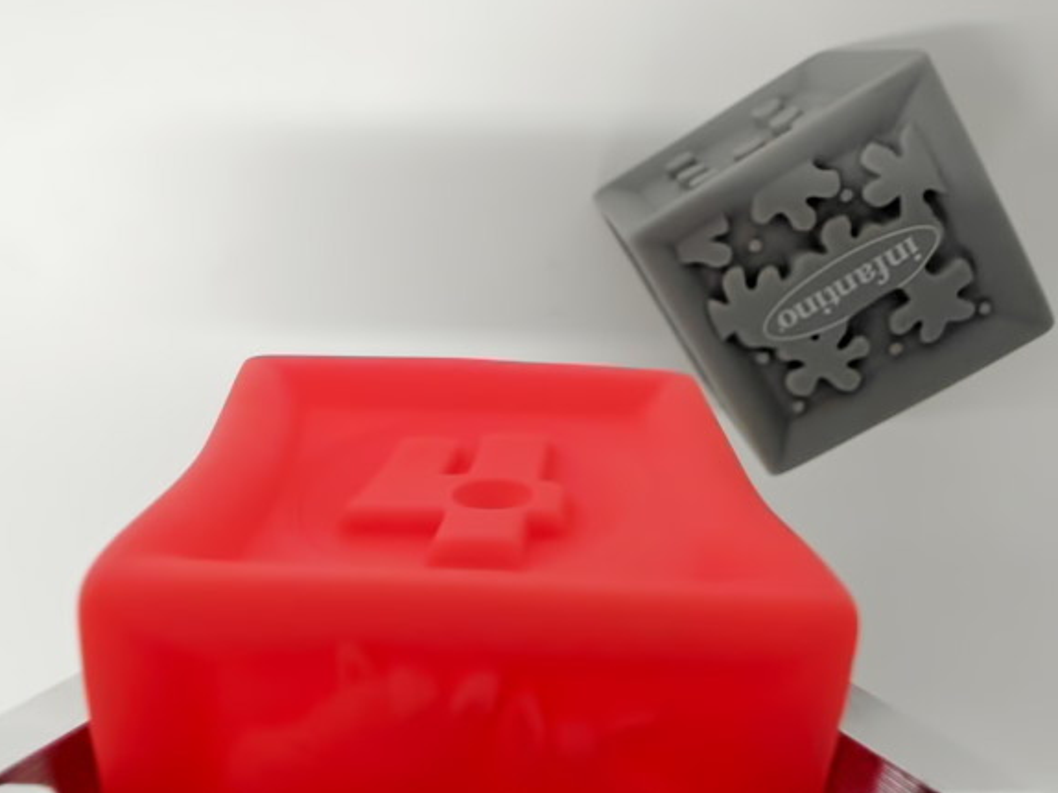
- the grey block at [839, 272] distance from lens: 15.7 cm
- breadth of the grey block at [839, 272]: 5.7 cm
